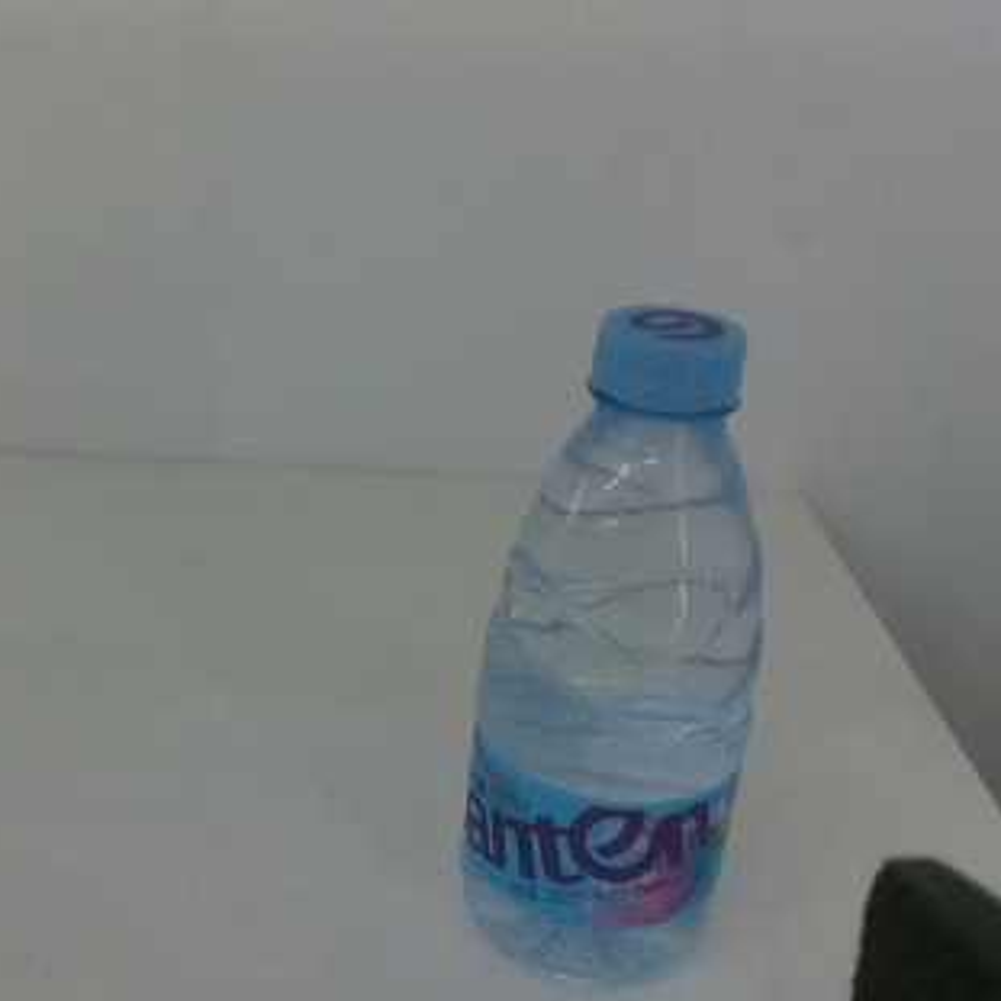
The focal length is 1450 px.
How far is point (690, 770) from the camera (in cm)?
34.0
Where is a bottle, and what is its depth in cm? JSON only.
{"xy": [626, 632], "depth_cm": 32.7}
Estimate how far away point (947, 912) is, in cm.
10.3
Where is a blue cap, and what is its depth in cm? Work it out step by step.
Location: (667, 355)
Endpoints: (598, 349), (741, 373)
Span in pixels = sqrt((741 - 598)**2 + (373 - 349)**2) = 145 px
Actual span ~ 3.0 cm
Depth = focal length * actual span / span in pixels = 1450 * 3.0 / 145 = 30.0 cm
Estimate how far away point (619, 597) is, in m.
0.325
